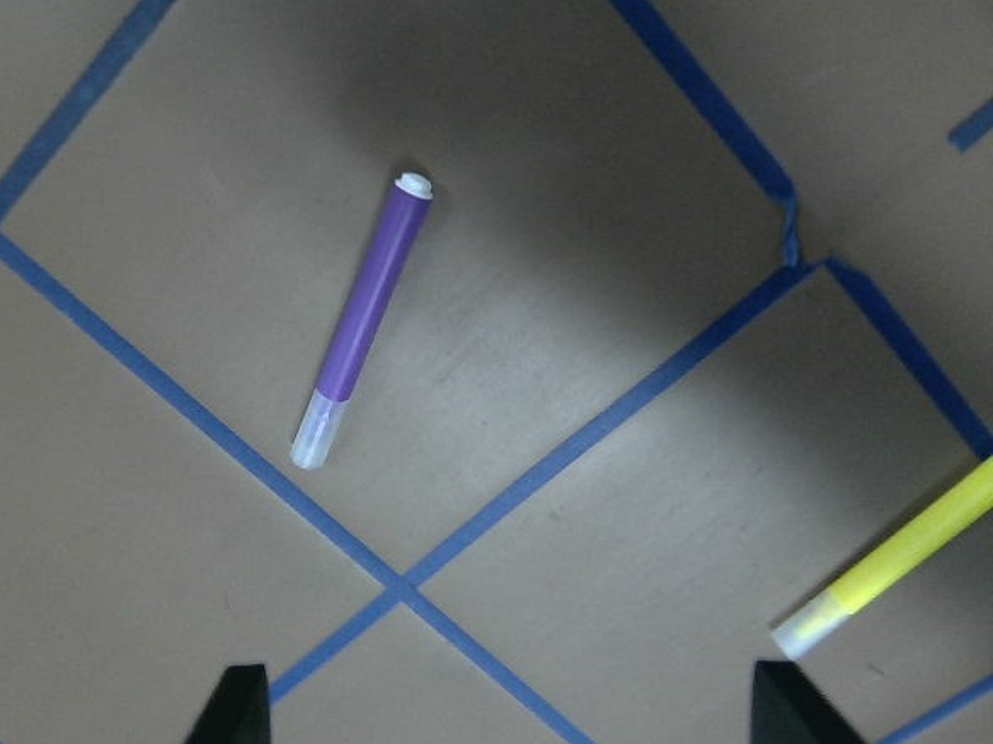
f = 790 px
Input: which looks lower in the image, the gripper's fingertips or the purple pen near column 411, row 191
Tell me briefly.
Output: In the image, the gripper's fingertips appear lower than the purple pen near column 411, row 191.
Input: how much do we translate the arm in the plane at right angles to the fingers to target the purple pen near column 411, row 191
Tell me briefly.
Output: The move is 28 mm left and 117 mm up.
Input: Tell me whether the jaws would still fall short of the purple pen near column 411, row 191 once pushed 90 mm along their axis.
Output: yes
